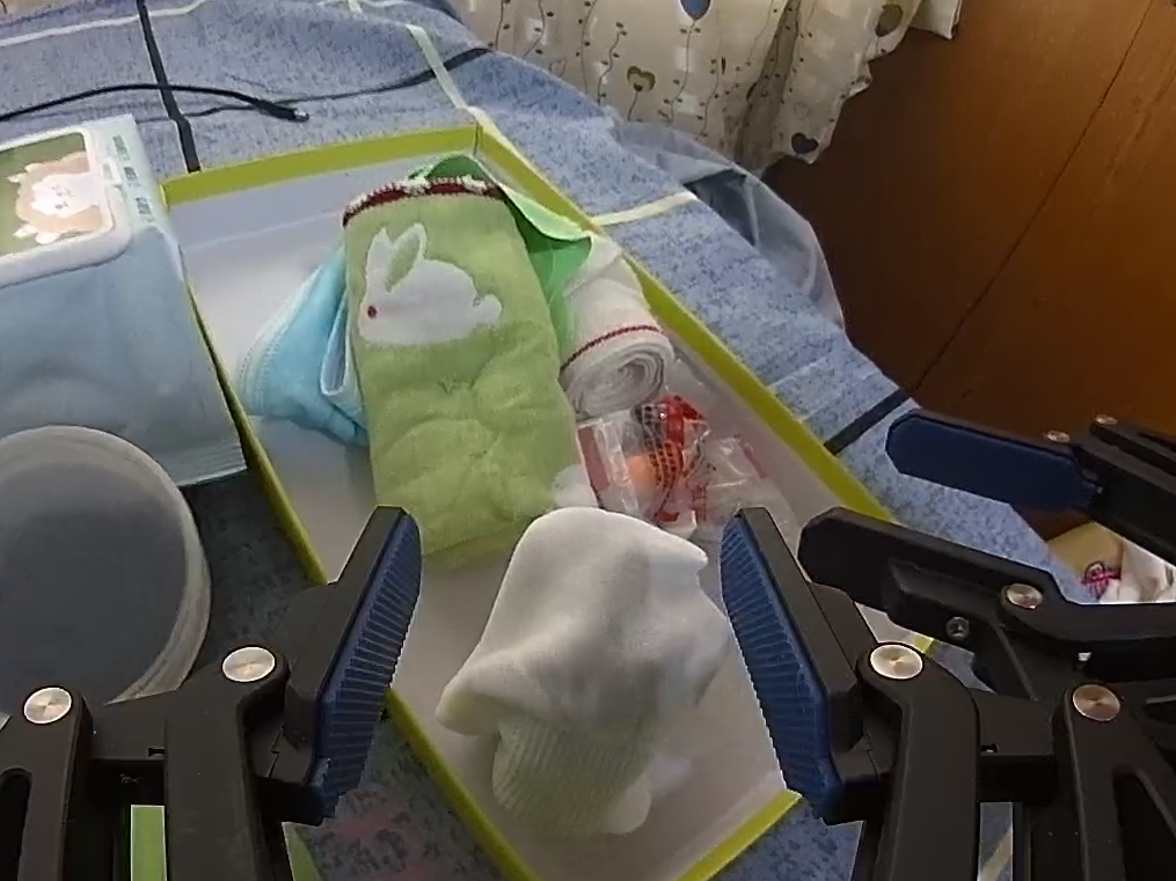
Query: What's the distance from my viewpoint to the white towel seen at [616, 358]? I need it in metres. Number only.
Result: 0.217
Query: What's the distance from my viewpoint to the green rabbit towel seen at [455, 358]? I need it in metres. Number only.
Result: 0.198
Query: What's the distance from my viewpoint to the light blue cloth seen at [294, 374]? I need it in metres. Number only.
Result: 0.203
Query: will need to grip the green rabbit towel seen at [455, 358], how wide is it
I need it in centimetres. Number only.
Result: 5.8
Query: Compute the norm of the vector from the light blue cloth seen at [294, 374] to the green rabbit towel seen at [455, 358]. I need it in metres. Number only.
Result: 0.051
